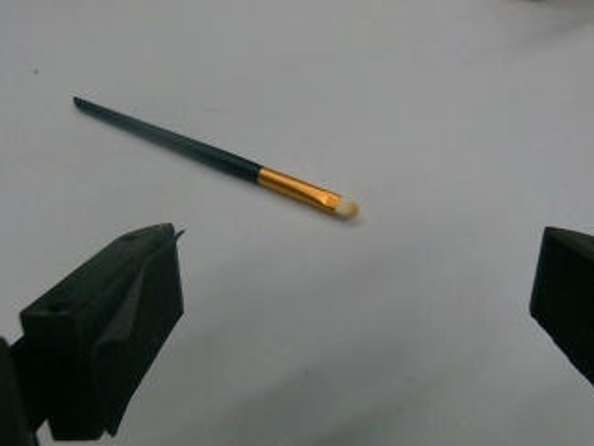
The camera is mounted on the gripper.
(1) Length of the straight line joining the spot at pixel (585, 181) and the thin brush near (218, 162)? Tell me briefly.
Solution: 16.1 cm or so.
(2) Length of the straight line joining the spot at pixel (227, 383) and the spot at pixel (563, 171)? Tell me briefly.
Solution: 16.4 cm or so.
(3) Length of the straight line joining the spot at pixel (231, 301) and the spot at pixel (49, 283)? Tell me briefly.
Solution: 6.7 cm or so.
(4) Length of the straight line joining the spot at pixel (357, 144) and the spot at pixel (309, 266)? Tell me briefly.
Solution: 6.8 cm or so.
(5) The spot at pixel (563, 171) vs the spot at pixel (231, 301), which is nearer the lens? Tell me briefly.
Solution: The spot at pixel (231, 301).
(6) Is the thin brush near (218, 162) more than 10 cm from where the picture was taken? Yes or no?
Solution: yes
(7) Report the depth value at the spot at pixel (227, 383). Tell me briefly.
Solution: It's about 12.7 cm away.
(8) Looking at this photo, what's the depth of the spot at pixel (585, 181)? Tell me briefly.
Solution: Somewhere near 16.9 cm.
